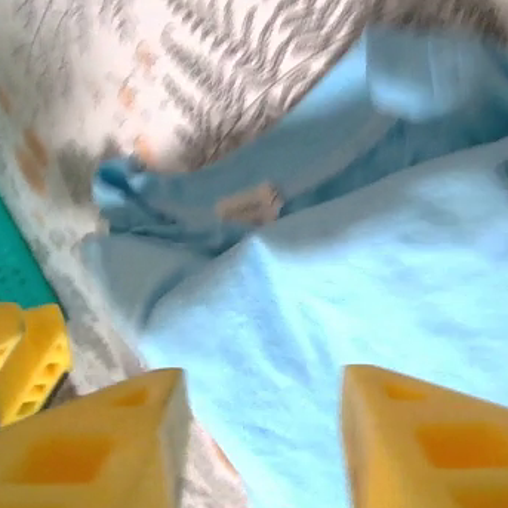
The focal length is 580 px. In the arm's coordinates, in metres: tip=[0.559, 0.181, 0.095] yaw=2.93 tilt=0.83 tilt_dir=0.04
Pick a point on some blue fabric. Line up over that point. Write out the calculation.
Blue fabric: pixel (452, 245)
Going straight down, the gripper lands at: (444, 235)
Offset right in the picture ≈ 0.002 m
Offset up in the picture ≈ -0.003 m
Picture right, in the arm's axes = (cos(yaw), sin(yaw)) = (cos(2.93), sin(2.93)) = (-0.978, 0.210)
Picture up, in the arm's axes = (-sin(yaw), cos(yaw)) = (-0.210, -0.978)
Move = offset right × picture right + offset up × picture up = 0.002 × (-0.978, 0.210) + (-0.003) × (-0.210, -0.978) = (-0.001, 0.003) m
New position = tip + move = (0.559, 0.181) + (-0.001, 0.003) = (0.558, 0.184) m
Distance to move = √((-0.001)² + 0.003²) = 0.003 m
Lined up before the move (within 0.02 m)? 0.003 < 0.02, so yes
